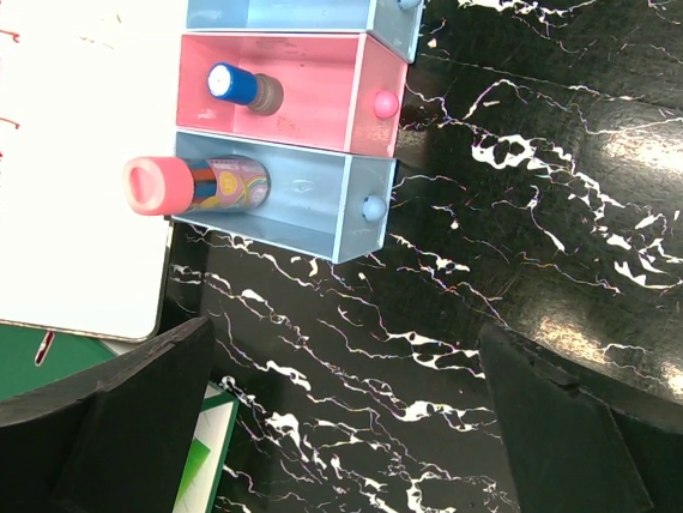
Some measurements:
**Question:** How far is the spot at (336, 482) beyond the spot at (224, 42) as seen from the camera?
(A) 0.06 m
(B) 0.04 m
(C) 0.03 m
**Answer:** A

**Question:** Between the spot at (531, 480) and the spot at (35, 55), what's closest to the camera?
(A) the spot at (35, 55)
(B) the spot at (531, 480)
**Answer:** B

**Question:** At what distance from the camera does the spot at (463, 106) appear?
(A) 0.21 m
(B) 0.34 m
(C) 0.13 m
**Answer:** B

**Question:** Which one is farther, camera-wise: the spot at (61, 82) or the spot at (472, 193)?
(A) the spot at (61, 82)
(B) the spot at (472, 193)
**Answer:** A

**Question:** Checking: how far is the spot at (472, 193) from the spot at (463, 106)?
(A) 0.03 m
(B) 0.06 m
(C) 0.13 m
**Answer:** B

**Question:** Any idea how far the spot at (531, 480) is from the spot at (224, 42)?
(A) 0.37 m
(B) 0.18 m
**Answer:** A

**Question:** Please estimate how far the spot at (35, 55) lies from the spot at (336, 482).
(A) 0.97 m
(B) 0.22 m
(C) 0.47 m
(D) 2.03 m
**Answer:** C

